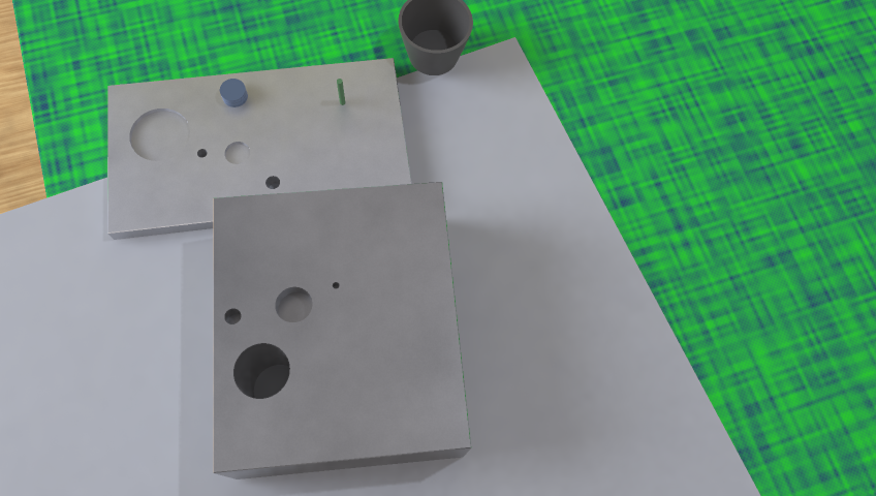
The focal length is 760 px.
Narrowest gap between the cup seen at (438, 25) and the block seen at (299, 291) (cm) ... 11.4
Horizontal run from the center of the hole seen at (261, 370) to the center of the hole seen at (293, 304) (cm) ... 4.4
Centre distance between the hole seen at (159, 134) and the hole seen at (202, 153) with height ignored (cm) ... 3.5
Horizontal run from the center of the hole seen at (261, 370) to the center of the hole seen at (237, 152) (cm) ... 17.4
